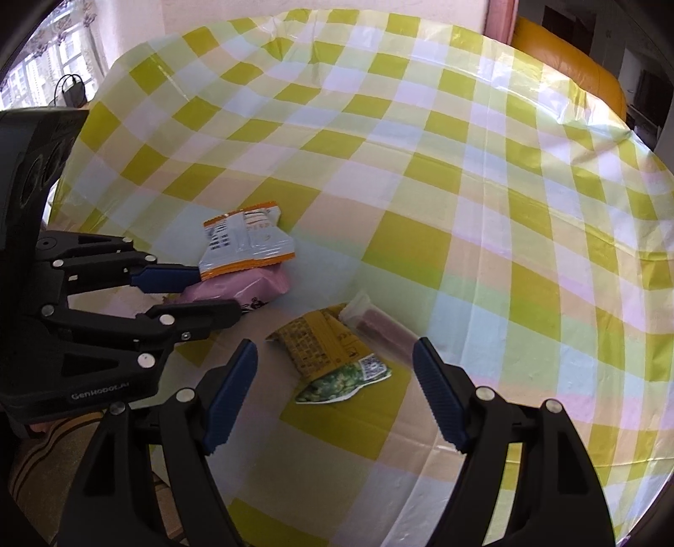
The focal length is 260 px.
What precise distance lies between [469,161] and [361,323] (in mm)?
230

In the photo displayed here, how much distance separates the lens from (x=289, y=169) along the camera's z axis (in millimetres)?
232

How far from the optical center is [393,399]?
12.6cm

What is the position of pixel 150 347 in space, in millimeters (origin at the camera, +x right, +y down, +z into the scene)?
(-79, 30, 87)

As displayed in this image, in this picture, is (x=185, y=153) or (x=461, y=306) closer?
(x=461, y=306)

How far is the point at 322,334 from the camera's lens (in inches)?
5.07

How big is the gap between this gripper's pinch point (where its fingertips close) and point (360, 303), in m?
0.04

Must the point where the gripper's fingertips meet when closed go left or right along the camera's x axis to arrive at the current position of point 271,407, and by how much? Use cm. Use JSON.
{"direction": "left", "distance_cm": 3.5}

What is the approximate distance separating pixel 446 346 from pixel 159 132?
411 mm

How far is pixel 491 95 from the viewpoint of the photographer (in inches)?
10.84

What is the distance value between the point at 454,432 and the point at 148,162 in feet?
1.29

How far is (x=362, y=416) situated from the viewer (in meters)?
0.12

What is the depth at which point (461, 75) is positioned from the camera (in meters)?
0.28

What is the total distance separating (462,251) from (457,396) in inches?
5.28

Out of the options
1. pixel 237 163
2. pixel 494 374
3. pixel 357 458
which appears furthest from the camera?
pixel 237 163

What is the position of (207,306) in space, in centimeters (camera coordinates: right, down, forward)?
(-6.7, 1.5, 12.3)

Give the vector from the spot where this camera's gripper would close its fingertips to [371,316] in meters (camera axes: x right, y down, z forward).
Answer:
(0.020, -0.013, 0.023)

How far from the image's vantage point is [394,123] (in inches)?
11.05

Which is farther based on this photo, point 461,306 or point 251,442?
point 461,306

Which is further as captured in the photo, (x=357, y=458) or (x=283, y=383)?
(x=283, y=383)

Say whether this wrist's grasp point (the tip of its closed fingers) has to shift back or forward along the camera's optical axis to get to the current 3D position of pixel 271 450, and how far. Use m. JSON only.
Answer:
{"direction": "back", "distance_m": 0.018}

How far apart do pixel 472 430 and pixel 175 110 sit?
448 mm

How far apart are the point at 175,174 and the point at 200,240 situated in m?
0.13

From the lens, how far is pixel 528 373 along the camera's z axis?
0.419 feet

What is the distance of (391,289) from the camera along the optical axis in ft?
0.53

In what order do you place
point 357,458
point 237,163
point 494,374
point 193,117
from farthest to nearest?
point 193,117, point 237,163, point 494,374, point 357,458

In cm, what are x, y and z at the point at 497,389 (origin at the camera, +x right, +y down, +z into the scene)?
(9.8, 6.8, 12.5)
